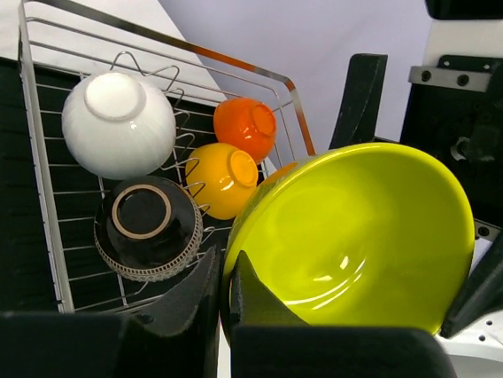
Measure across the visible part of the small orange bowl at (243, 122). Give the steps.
Real span: about 10.3 cm
Edge pixels: (217, 108), (274, 142)
Span in pixels = sqrt((274 - 217)^2 + (142 - 108)^2) = 66 px
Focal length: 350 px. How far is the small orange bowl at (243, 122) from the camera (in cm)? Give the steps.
Distance = focal length * real span / span in pixels = 350 * 10.3 / 66 = 54.6 cm
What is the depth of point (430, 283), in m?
0.163
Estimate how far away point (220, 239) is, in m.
0.491
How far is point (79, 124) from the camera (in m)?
0.324
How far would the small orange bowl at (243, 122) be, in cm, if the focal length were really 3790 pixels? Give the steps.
Distance = focal length * real span / span in pixels = 3790 * 10.3 / 66 = 591.5 cm
